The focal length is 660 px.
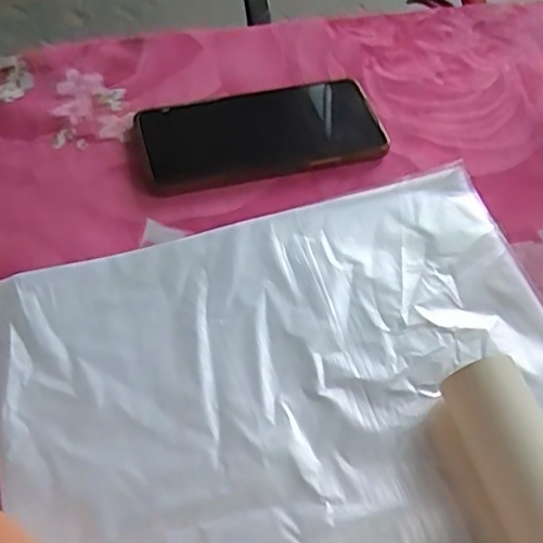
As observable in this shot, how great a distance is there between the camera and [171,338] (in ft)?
1.177

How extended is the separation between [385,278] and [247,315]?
85 millimetres

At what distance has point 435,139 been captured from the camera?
18.26 inches

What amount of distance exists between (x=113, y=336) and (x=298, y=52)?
0.894ft

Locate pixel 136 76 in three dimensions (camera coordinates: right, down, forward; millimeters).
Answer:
(-98, -141, 485)

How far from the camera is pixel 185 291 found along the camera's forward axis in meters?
0.372

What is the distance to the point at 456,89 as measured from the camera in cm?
49.5

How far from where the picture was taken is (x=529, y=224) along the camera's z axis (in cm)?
42.4

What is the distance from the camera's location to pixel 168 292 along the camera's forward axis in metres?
0.371

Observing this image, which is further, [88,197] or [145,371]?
[88,197]

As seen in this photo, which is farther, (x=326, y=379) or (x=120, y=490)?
(x=326, y=379)

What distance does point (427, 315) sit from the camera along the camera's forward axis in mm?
372

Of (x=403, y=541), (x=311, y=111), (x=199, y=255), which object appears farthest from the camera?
(x=311, y=111)

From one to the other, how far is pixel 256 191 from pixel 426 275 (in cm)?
12.1

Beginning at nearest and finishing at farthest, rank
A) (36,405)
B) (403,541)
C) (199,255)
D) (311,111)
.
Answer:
(403,541)
(36,405)
(199,255)
(311,111)

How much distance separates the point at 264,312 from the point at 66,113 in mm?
210

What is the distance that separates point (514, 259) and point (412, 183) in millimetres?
78

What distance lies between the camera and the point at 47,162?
42.8 centimetres

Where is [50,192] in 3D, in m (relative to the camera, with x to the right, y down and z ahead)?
(-0.139, -0.049, 0.416)

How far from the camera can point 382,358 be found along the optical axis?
1.176ft

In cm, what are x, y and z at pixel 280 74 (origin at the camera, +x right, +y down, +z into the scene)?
(0.6, -14.3, 48.7)

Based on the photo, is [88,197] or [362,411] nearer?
[362,411]

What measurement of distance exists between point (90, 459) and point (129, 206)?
6.49 inches
